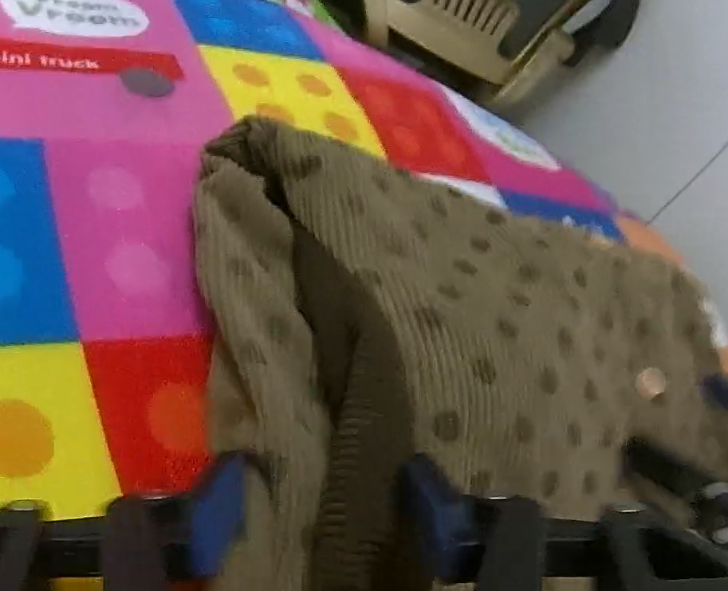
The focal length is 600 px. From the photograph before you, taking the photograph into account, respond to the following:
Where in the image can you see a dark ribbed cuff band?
(360, 437)

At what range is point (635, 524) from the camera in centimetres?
8.4

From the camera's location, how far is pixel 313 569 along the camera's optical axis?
13.2 cm

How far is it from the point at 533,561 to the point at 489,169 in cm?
36.3

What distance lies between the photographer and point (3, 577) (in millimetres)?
62

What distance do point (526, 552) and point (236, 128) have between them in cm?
20.4

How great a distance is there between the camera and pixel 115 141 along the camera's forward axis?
0.735 feet

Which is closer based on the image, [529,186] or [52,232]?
[52,232]

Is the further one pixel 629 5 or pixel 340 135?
pixel 629 5

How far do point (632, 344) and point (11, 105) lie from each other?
12.14 inches

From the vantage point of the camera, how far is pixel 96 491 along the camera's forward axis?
5.36 inches

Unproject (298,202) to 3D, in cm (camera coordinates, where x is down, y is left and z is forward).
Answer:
(-3.3, 2.3, 21.1)

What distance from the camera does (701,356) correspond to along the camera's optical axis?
322 millimetres

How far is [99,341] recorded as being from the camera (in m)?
0.17

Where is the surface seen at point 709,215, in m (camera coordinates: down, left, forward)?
(-0.134, -0.561, 0.848)

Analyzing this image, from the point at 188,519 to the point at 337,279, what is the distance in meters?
0.11

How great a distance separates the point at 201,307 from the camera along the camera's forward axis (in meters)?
0.20

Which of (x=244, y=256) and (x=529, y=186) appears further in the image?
(x=529, y=186)
